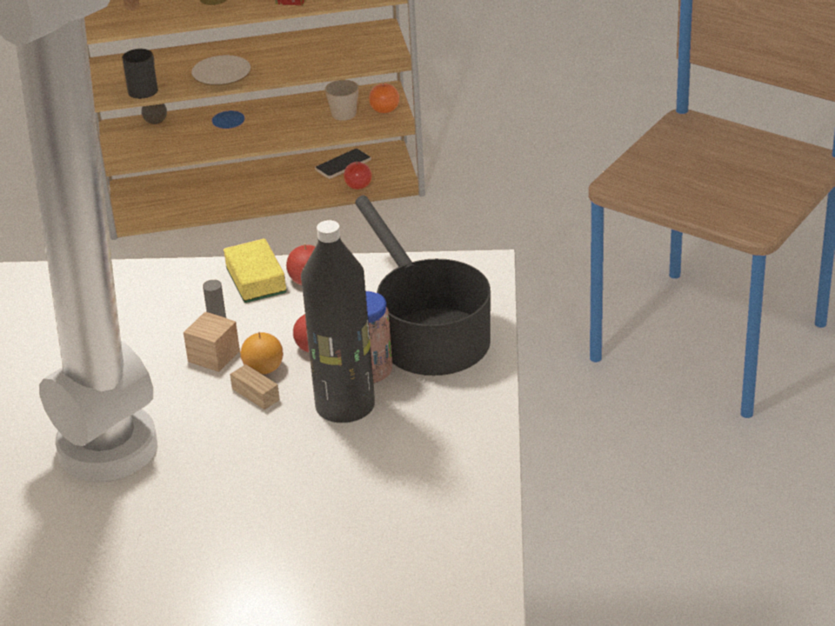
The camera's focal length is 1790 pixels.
Operator: Looking at this photo, what's the depth of the block @ [211, 341]?
Robot: Depth: 265 cm.
Operator: More than 140 cm between the camera and the bottle @ [337, 329]? (Y/N)
Robot: Y.
Operator: From where this photo was taken, how far away is the pot @ [432, 303]?
Robot: 277 cm.
Operator: I want to know how far point [42, 342] is from the camera.
Robot: Point [42, 342] sits about 276 cm away.
Operator: Between the pot @ [432, 303] and the block @ [211, 341], what's the distance?
Robot: 35 cm
Operator: Estimate the camera's range to point [74, 455].
Robot: Depth: 249 cm.
